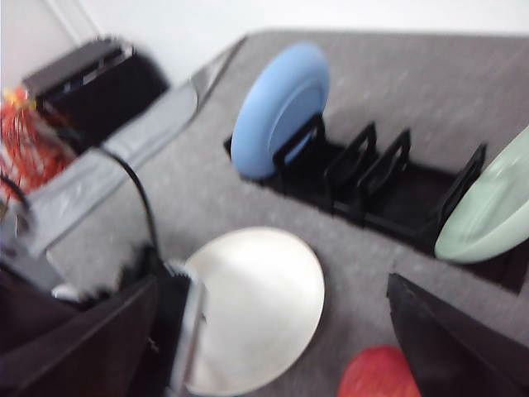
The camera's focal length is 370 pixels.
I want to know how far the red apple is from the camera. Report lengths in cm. 27.6 cm
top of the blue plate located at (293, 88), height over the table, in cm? 18.3 cm
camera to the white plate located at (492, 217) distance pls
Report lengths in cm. 38.0 cm
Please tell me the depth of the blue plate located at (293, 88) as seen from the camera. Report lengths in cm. 44.6 cm
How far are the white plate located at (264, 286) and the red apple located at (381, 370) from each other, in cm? 19.6 cm
